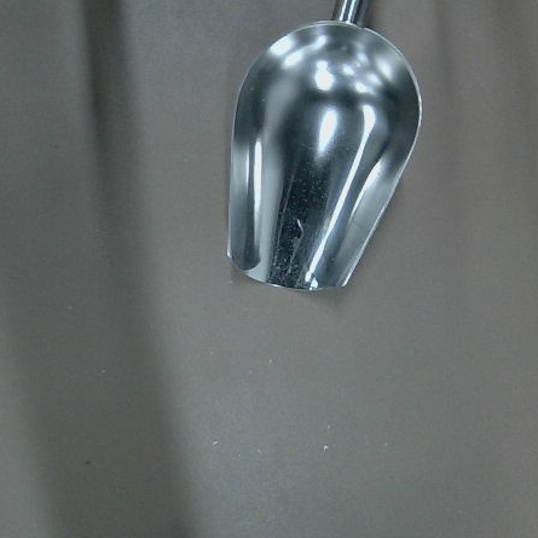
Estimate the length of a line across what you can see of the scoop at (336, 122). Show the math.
True span: about 9.9 cm
Opposite edges: (236, 109), (417, 134)
Span in the image = sqrt((417 - 236)^2 + (134 - 109)^2) = 183 px
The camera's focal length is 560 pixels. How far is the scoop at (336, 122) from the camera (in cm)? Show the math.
Distance from the camera = focal length * true span / span in the image = 560 * 9.9 / 183 = 30.3 cm
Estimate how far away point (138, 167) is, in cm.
33.4
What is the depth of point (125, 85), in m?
0.33
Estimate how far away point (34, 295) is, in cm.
33.9
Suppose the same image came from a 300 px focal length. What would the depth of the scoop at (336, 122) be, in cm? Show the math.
Distance from the camera = focal length * true span / span in the image = 300 * 9.9 / 183 = 16.2 cm
